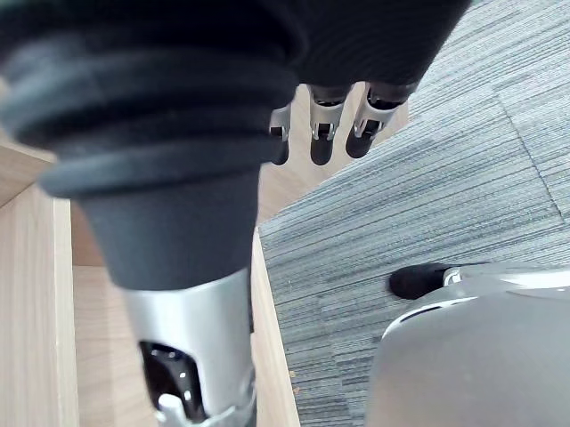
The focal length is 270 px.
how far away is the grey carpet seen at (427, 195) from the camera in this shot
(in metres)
approx. 0.542 metres

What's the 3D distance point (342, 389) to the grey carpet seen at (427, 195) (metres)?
approx. 0.444 metres

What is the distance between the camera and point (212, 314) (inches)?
approx. 2.4 inches

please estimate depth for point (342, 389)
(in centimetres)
approx. 56.8 centimetres

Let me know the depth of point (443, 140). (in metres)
approx. 0.548 metres

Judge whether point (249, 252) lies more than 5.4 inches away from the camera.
no

